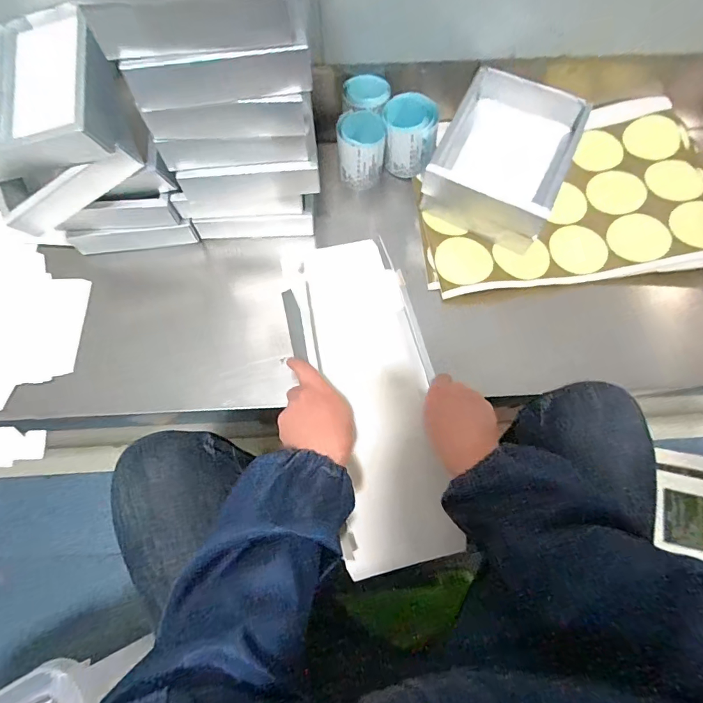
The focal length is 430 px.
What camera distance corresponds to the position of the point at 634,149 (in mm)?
680

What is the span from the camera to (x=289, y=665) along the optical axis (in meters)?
0.299

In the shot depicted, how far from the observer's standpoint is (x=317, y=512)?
0.354 m

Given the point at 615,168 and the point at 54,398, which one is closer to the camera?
the point at 54,398

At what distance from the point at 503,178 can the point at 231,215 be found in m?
0.376

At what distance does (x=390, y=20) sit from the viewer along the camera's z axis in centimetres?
68.9

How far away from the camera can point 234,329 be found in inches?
34.97

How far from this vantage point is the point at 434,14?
26.68 inches

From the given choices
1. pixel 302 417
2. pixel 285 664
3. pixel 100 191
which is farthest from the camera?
pixel 100 191

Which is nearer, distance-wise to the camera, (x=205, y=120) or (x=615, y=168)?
(x=205, y=120)

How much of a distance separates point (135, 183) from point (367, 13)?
0.479 m

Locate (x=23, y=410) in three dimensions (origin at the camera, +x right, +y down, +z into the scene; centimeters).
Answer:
(-40.2, 7.3, 52.2)

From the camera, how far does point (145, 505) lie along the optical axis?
0.432m

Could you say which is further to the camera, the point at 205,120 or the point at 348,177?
the point at 348,177

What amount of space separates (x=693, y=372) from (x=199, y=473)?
741 mm

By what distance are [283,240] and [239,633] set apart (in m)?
0.486

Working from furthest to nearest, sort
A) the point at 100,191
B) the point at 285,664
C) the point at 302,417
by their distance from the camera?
the point at 100,191 → the point at 302,417 → the point at 285,664

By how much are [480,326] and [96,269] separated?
1.886ft

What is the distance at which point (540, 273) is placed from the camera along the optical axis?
0.599 metres

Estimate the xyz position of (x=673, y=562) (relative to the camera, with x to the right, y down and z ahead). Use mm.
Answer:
(239, 156, 316)

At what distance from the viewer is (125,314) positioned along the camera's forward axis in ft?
2.329

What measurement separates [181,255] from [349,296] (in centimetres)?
35.1

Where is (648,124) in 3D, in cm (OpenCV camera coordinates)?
(46.8, -35.8, 67.0)
